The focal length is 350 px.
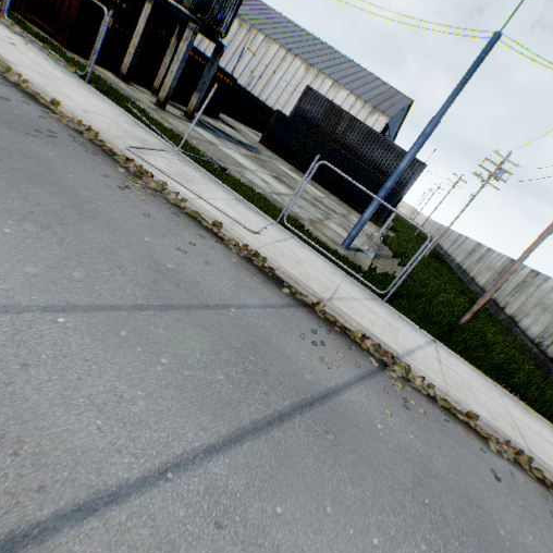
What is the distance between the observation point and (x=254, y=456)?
3251mm

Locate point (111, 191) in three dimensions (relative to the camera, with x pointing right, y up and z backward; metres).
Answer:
(-2.90, 1.51, -6.34)

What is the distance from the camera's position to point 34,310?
3.31 m

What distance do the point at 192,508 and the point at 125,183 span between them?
6096 millimetres

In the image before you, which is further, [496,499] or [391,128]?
[391,128]

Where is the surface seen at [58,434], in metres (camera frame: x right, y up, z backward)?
(-1.54, -1.12, -2.53)

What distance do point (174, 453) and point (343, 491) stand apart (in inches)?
70.1

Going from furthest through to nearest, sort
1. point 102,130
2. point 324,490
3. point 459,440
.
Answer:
point 102,130 > point 459,440 > point 324,490

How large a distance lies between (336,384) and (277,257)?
3.41 meters

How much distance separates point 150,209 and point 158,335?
11.3 feet

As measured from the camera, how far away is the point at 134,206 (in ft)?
20.8

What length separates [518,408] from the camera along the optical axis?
8.33m

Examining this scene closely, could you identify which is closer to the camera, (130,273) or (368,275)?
(130,273)

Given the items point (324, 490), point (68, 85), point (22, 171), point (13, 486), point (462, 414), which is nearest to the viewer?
point (13, 486)

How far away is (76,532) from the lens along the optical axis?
2126mm

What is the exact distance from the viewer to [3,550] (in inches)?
75.3

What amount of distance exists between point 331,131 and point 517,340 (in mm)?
21898

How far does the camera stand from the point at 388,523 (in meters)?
3.44

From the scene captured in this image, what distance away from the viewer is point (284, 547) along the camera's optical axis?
2696mm

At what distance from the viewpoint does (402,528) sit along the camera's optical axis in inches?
137

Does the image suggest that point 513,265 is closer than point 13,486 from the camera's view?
No

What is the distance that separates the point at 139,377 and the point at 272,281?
155 inches

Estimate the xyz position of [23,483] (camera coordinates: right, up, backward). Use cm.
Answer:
(-154, -127, -219)
